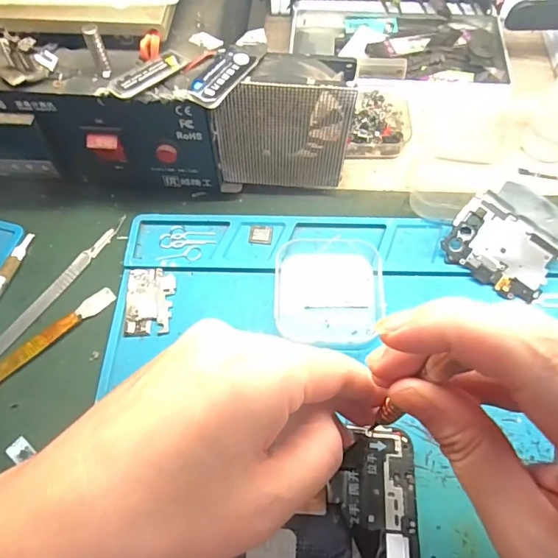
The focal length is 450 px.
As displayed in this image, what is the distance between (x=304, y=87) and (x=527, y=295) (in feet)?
0.590

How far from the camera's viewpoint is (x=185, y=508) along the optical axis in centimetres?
13.2

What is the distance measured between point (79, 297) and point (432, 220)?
0.231 metres

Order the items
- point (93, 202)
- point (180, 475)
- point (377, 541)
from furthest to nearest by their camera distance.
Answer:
point (93, 202) → point (377, 541) → point (180, 475)

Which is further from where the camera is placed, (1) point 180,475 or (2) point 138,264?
(2) point 138,264

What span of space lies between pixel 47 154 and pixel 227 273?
0.430ft

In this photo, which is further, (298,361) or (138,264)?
(138,264)

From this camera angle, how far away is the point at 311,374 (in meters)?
0.157

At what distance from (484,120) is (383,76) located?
87 millimetres

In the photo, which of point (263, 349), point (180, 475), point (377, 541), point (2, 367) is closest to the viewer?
point (180, 475)

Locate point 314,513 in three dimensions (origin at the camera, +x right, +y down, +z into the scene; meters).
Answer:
(0.017, 0.114, 0.220)

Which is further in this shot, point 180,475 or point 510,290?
point 510,290

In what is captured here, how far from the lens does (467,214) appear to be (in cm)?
28.3

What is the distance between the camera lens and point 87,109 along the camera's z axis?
0.255 m

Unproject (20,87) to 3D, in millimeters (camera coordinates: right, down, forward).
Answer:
(-138, -103, 242)

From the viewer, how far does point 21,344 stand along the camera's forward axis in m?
0.266

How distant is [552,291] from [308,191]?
0.550 feet

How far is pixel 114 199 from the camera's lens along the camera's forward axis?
0.320 metres

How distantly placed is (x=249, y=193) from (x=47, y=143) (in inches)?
5.06

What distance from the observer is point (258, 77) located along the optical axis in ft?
0.801

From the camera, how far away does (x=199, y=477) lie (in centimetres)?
13.4

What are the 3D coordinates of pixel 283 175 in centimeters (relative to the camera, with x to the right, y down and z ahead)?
(0.3, -7.0, 30.7)

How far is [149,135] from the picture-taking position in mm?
265
